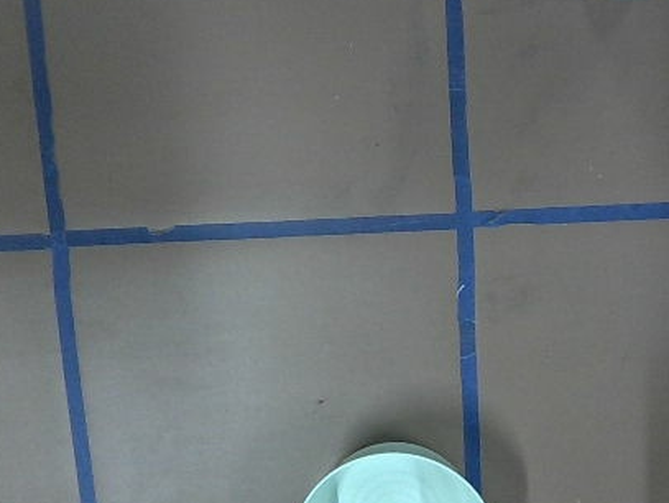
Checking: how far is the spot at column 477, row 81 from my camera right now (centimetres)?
The spot at column 477, row 81 sits about 43.9 centimetres away.

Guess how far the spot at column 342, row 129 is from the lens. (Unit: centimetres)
About 45.1 centimetres from the camera.

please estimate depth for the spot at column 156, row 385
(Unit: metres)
About 0.485 metres from the camera.

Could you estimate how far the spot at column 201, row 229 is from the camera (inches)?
That's 18.4 inches.

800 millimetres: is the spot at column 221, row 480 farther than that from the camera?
No

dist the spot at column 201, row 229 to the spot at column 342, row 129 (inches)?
4.1 inches

